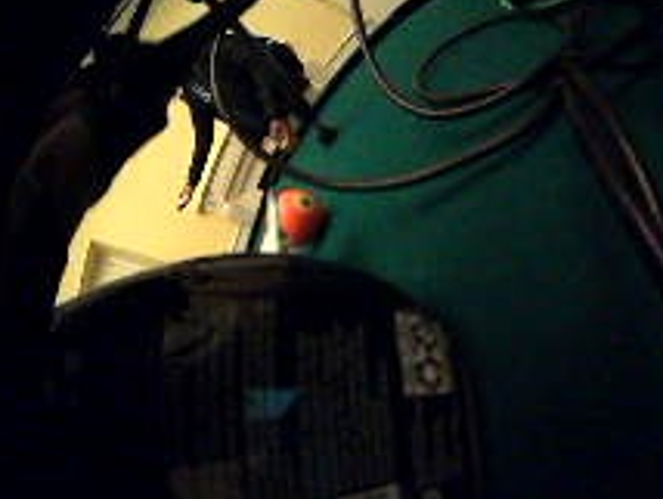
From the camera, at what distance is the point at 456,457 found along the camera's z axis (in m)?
0.05

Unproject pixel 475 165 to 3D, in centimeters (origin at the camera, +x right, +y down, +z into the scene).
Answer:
(6.8, -4.4, 10.8)

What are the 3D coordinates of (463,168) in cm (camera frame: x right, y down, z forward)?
(6.5, -4.4, 11.5)

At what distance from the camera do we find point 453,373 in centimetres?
7.9

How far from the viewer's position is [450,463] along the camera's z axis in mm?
52

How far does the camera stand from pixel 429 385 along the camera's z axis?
7.0 cm

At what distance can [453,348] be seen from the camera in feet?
0.29

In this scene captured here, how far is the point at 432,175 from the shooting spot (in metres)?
0.12

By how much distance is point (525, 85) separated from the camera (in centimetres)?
7.6

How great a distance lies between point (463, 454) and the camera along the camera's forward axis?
2.18 inches

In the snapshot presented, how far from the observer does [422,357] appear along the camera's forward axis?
77 millimetres
